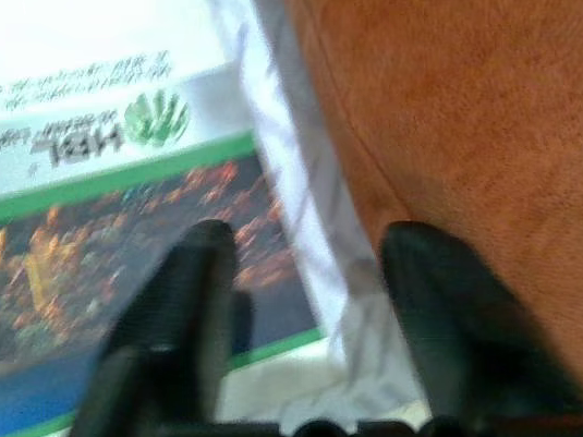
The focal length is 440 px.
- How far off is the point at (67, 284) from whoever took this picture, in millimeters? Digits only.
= 170
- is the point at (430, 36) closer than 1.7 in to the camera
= no
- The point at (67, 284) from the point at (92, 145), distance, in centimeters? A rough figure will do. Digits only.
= 6
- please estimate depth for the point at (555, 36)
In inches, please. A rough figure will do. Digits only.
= 4
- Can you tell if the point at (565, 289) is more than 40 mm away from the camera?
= yes
